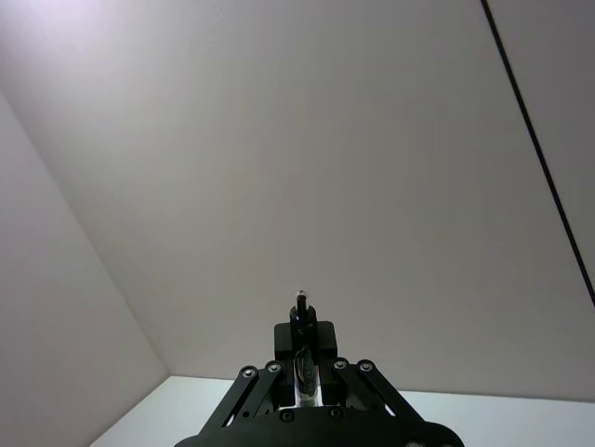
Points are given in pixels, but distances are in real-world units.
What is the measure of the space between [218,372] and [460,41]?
2.563ft

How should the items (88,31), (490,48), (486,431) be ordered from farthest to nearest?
(88,31)
(486,431)
(490,48)

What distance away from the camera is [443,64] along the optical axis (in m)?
0.33

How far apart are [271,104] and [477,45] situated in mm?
231

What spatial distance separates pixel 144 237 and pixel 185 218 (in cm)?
16.6

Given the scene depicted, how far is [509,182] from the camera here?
0.34m

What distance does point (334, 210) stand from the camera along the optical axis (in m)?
0.47

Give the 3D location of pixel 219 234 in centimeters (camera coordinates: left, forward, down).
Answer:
(12.7, 61.2, 1.7)

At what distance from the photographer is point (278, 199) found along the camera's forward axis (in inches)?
20.07

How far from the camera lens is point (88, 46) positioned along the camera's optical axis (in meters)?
0.58

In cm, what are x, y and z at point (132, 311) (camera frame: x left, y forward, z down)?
(42.5, 94.6, 22.8)

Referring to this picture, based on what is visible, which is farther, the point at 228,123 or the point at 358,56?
the point at 228,123

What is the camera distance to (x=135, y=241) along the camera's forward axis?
30.76 inches

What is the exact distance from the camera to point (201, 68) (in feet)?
1.59

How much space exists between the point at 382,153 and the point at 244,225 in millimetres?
260

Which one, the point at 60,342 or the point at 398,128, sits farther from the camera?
the point at 60,342

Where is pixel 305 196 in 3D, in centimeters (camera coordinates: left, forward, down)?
(-1.2, 48.1, -3.6)

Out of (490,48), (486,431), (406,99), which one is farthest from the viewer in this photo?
(486,431)

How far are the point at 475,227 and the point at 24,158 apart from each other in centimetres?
92.4

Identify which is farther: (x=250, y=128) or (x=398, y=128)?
(x=250, y=128)

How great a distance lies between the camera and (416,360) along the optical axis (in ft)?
1.63

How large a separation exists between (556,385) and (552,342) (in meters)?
0.06

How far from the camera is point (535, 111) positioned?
0.999 ft
